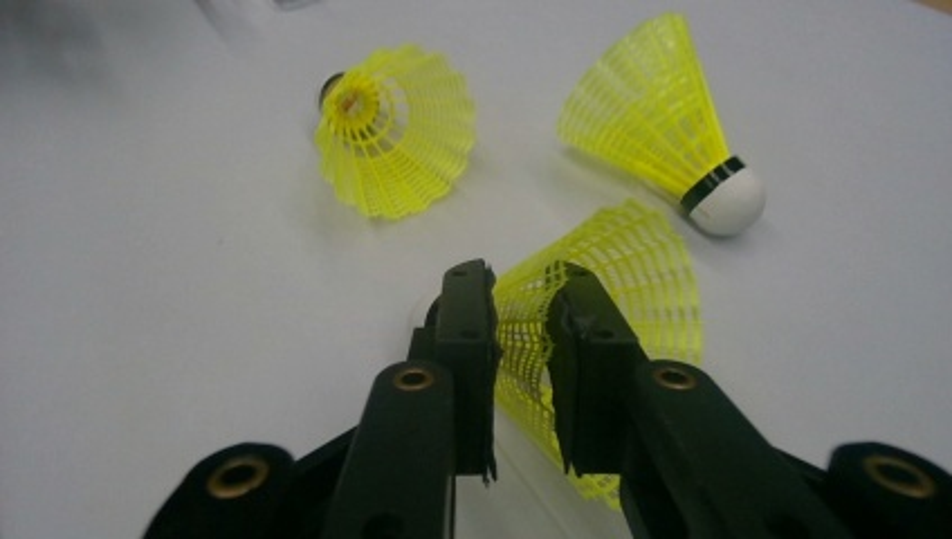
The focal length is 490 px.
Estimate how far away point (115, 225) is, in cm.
20.2
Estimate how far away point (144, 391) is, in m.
0.158
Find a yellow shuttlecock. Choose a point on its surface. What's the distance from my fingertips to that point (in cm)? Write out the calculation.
Where the fingertips would meet: pixel (513, 297), depth ≈ 11.2 cm
Yellow shuttlecock: pixel (394, 135), depth ≈ 22.0 cm
Ahead = object depth − fingertip depth = 22.0 − 11.2 = 10.8 cm
Right of the fingertips ≈ -4.5 cm
Down from the fingertips ≈ -6.7 cm
Straight-line distance = √(ahead² + right² + down²) = √(10.8² + (-4.5)² + (-6.7)²) = 13.5 cm
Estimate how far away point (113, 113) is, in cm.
24.8
